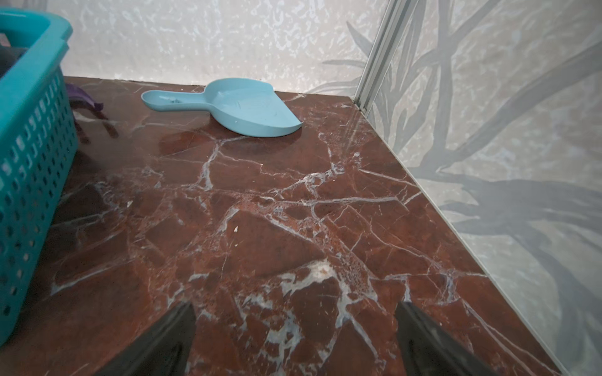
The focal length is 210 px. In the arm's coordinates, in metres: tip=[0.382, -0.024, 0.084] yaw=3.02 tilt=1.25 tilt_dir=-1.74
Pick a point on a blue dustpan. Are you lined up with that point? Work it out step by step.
Blue dustpan: at (247, 107)
Where the gripper would land if lowered straight down: (281, 347)
Gap right in the picture ≈ -0.069 m
Gap up in the picture ≈ 0.288 m
Picture right, in the arm's axes = (cos(yaw), sin(yaw)) = (cos(3.02), sin(3.02)) = (-0.993, 0.121)
Picture up, in the arm's axes = (-sin(yaw), cos(yaw)) = (-0.121, -0.993)
Move = gap right * picture right + gap up * picture up = -0.069 * (-0.993, 0.121) + 0.288 * (-0.121, -0.993) = (0.034, -0.294) m
Goal = tip + move = (0.382, -0.024) + (0.034, -0.294) = (0.416, -0.318) m
Distance to move = sqrt(0.034^2 + (-0.294)^2) = 0.296 m
Lined up (within 0.02 m)? 0.296 >= 0.02, so no
